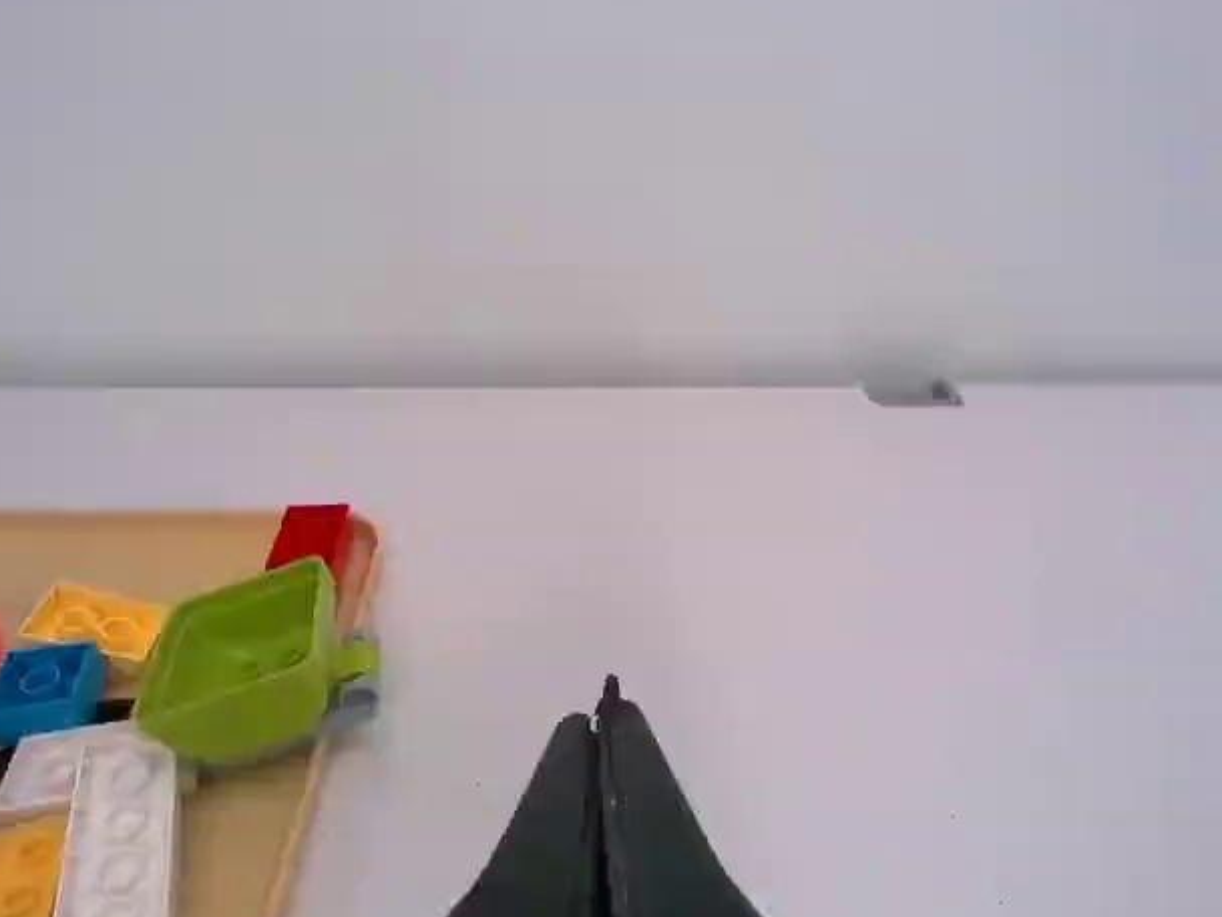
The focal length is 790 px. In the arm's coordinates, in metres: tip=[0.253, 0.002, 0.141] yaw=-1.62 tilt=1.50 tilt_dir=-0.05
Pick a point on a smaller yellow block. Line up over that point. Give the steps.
Smaller yellow block: at (1, 893)
Spot straight below the gripper: below the picture
Error right in the picture ≈ -0.182 m
Error up in the picture ≈ 0.075 m
Picture right, in the arm's axes = (cos(yaw), sin(yaw)) = (cos(-1.62), sin(-1.62)) = (-0.049, -0.999)
Picture up, in the arm's axes = (-sin(yaw), cos(yaw)) = (0.999, -0.049)
Move = error right · picture right + error up · picture up = -0.182 · (-0.049, -0.999) + 0.075 · (0.999, -0.049) = (0.084, 0.178) m
Goal = tip + move = (0.253, 0.002) + (0.084, 0.178) = (0.337, 0.180) m
Length of the move = √(0.084² + 0.178²) = 0.197 m
Lined up to begin with (within 0.02 m)? 0.197 ≥ 0.02, so no
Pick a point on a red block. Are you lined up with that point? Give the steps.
Red block: at (312, 531)
Spot straight below the gripper: below the picture
Error right in the picture ≈ -0.138 m
Error up in the picture ≈ 0.249 m
Picture right, in the arm's axes = (cos(yaw), sin(yaw)) = (cos(-1.62), sin(-1.62)) = (-0.049, -0.999)
Picture up, in the arm's axes = (-sin(yaw), cos(yaw)) = (0.999, -0.049)
Move = error right · picture right + error up · picture up = -0.138 · (-0.049, -0.999) + 0.249 · (0.999, -0.049) = (0.256, 0.126) m
Goal = tip + move = (0.253, 0.002) + (0.256, 0.126) = (0.509, 0.128) m
Length of the move = √(0.256² + 0.126²) = 0.285 m
Lined up (within 0.02 m)? 0.285 ≥ 0.02, so no
